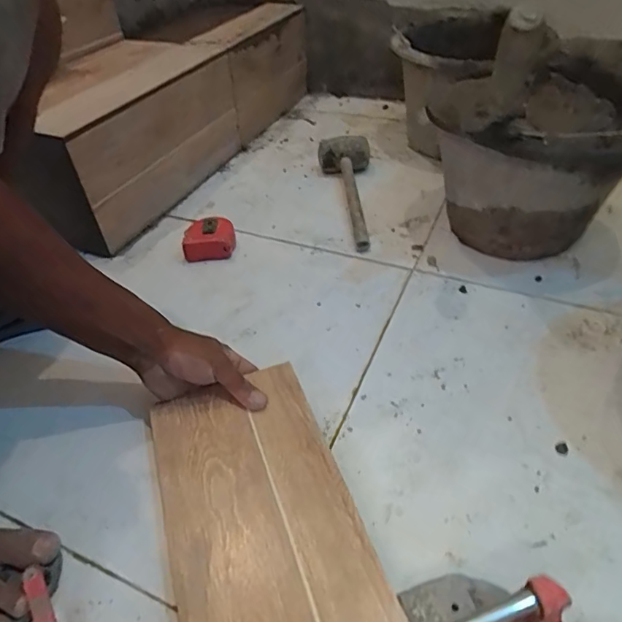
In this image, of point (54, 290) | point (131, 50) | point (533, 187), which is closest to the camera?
point (54, 290)

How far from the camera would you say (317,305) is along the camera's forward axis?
26.15 inches

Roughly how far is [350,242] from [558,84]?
349 millimetres

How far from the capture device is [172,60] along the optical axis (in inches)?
36.00

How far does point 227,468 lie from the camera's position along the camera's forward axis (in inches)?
17.91

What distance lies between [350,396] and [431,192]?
44.5 cm

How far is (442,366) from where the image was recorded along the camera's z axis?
0.566 m

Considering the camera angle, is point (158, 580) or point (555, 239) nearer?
point (158, 580)

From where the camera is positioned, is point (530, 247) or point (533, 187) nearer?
point (533, 187)

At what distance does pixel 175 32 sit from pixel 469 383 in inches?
39.44

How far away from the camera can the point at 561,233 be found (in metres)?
0.656

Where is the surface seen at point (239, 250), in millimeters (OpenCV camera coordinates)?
(-113, -96, 759)

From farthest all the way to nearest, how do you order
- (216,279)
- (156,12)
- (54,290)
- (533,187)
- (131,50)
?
(156,12), (131,50), (216,279), (533,187), (54,290)

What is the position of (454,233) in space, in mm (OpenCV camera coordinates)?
(228, -124, 769)

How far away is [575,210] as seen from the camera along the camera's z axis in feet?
2.037

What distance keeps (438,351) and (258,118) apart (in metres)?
0.720

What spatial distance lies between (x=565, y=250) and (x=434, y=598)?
0.533m

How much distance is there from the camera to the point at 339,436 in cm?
50.9

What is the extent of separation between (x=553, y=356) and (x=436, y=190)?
373 mm

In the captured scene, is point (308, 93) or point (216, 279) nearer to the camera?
point (216, 279)

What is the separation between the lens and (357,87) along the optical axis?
117.1 cm

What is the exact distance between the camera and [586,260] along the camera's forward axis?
2.291ft

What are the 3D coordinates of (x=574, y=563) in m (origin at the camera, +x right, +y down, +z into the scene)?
(0.222, 0.213, 0.408)
